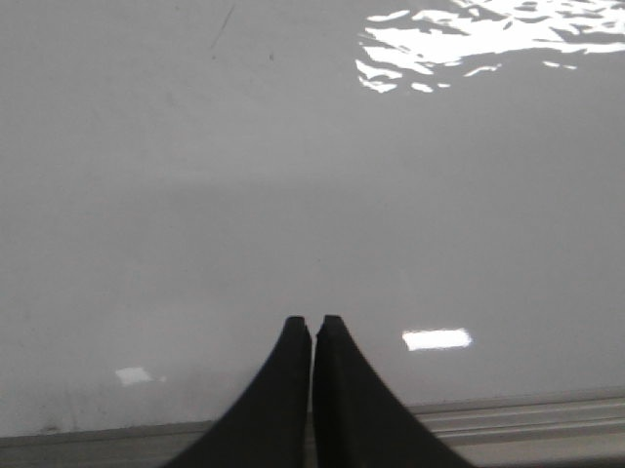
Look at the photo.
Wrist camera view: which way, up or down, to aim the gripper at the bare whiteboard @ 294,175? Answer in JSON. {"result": "up"}
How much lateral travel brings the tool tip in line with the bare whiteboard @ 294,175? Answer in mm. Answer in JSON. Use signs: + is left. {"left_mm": 5}
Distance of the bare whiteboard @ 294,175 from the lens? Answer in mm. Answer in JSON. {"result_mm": 162}
